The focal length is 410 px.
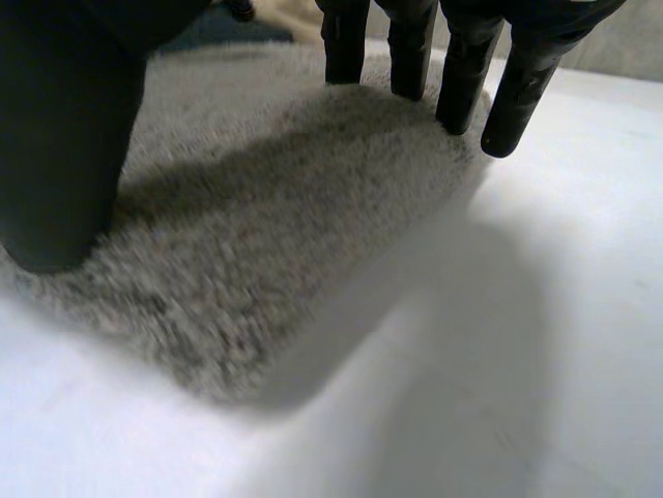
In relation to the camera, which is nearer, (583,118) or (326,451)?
(326,451)

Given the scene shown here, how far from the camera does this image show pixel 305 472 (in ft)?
0.30

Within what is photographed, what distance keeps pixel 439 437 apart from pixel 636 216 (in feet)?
0.53

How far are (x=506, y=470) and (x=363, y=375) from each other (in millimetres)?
41

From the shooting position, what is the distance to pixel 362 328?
0.426ft

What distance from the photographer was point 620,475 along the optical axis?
9.3cm

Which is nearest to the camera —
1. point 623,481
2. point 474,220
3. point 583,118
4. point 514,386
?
point 623,481

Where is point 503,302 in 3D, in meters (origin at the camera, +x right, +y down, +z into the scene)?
(0.061, 0.020, 0.140)

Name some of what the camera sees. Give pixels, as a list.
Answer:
- towel [268, 239]

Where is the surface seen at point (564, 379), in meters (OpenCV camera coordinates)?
(0.067, 0.038, 0.115)

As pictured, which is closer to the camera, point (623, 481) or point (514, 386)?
point (623, 481)

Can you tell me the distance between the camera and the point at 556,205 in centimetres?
19.9

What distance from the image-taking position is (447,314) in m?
0.14

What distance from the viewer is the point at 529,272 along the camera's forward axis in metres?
0.15

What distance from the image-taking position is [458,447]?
0.10 meters

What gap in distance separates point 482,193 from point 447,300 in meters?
0.09

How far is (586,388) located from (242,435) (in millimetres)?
94

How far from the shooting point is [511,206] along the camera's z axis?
0.644ft
